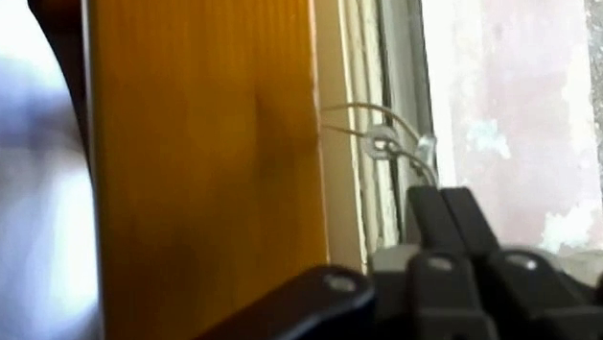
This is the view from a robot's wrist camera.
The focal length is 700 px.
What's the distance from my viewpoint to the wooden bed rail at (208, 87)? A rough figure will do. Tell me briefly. Around 190 millimeters.
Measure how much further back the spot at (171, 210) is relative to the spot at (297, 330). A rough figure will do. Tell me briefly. Roughly 77 millimeters.
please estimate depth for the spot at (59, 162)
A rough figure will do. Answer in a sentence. It's about 301 millimeters away.
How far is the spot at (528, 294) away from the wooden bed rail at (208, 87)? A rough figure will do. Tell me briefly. About 105 millimeters, straight-line.
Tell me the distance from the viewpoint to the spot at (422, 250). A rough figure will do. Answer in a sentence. It's roughly 137 millimeters from the lens.
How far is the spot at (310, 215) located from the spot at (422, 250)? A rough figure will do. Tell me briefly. Estimated: 68 millimeters.
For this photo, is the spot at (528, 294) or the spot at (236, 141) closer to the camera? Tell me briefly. The spot at (528, 294), by the look of it.
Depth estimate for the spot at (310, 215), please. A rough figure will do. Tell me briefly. Roughly 202 millimeters.
